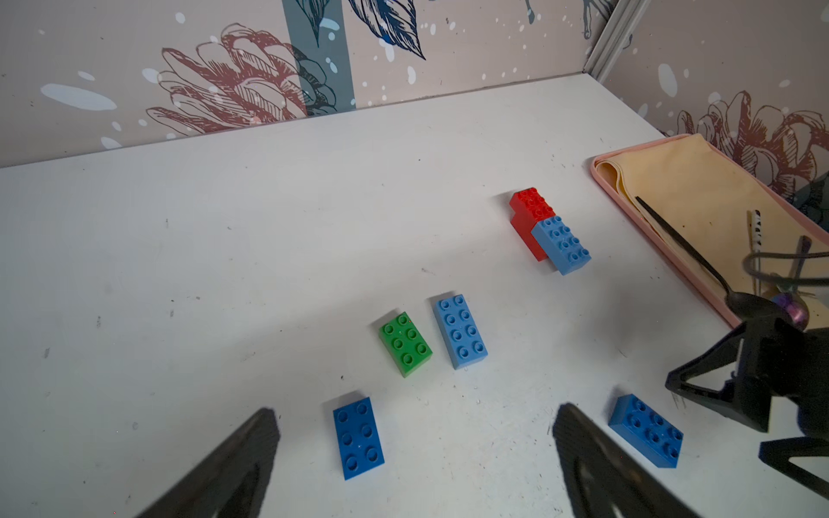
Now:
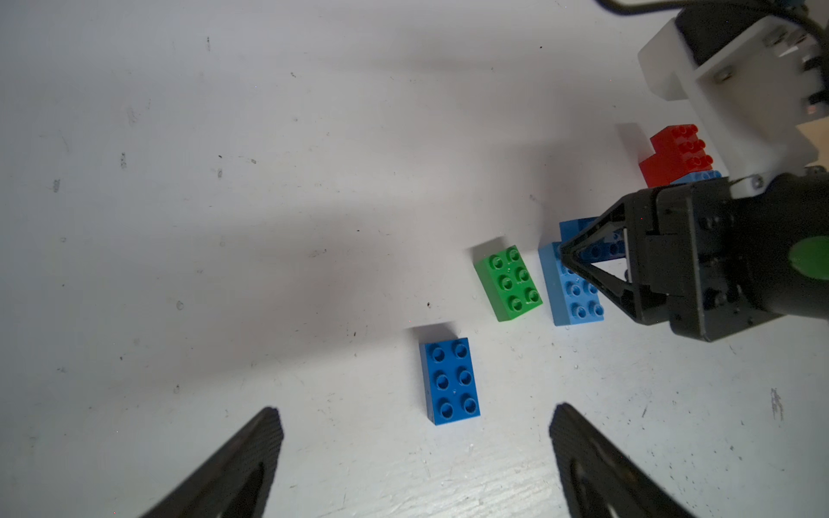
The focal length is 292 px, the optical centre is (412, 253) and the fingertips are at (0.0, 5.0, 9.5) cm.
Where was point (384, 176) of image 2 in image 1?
[301, 284]
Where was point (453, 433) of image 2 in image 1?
[370, 488]
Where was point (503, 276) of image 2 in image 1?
[395, 338]
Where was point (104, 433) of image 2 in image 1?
out of view
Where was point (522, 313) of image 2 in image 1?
[417, 365]
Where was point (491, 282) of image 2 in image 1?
[389, 346]
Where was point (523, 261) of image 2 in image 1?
[413, 322]
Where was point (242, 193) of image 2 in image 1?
[188, 324]
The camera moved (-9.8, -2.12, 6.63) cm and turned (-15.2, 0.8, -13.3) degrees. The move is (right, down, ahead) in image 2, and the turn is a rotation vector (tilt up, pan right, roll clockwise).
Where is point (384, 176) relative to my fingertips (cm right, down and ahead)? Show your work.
Same point in image 1: (301, 284)
Lens distortion: small
Without the rotation = (301, 284) rotated by (15.2, -0.8, 13.3) degrees = (299, 179)
Parallax in x = 299 − 384 = -85 px
Pixels from centre = 299 − 412 = -113 px
Depth = (focal length × move right − pixels from centre × move ahead) ÷ parallax = (292 × (-9.8) − (-113) × 6.63) ÷ (-85) = (-2861.6 − (-749.19)) ÷ (-85) = -2112.41 ÷ (-85) = 24.9 cm
Right of the camera ≈ -2.4 cm
Down from the camera ≈ -6.1 cm
Offset = (right, down, depth) − fingertips = (-2.4, -6.1, 24.9) − (0.0, 5.0, 9.5) = (-2.4, -11.1, 15.4) cm
Is that point where the fingertips would close? no
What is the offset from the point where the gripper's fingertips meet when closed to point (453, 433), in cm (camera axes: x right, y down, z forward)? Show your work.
Same point in image 1: (370, 488)
Lens distortion: small
Without the rotation = (370, 488) rotated by (15.2, -0.8, 13.3) degrees = (335, 369)
Parallax in x = 335 − 453 = -118 px
Pixels from centre = 335 − 412 = -77 px
Depth = (focal length × move right − pixels from centre × move ahead) ÷ parallax = (292 × (-9.8) − (-77) × 6.63) ÷ (-118) = (-2861.6 − (-510.51)) ÷ (-118) = -2351.09 ÷ (-118) = 19.9 cm
Right of the camera ≈ 2.8 cm
Down from the camera ≈ 11.5 cm
Offset = (right, down, depth) − fingertips = (2.8, 11.5, 19.9) − (0.0, 5.0, 9.5) = (2.8, 6.5, 10.4) cm
Is that point where the fingertips would close? no
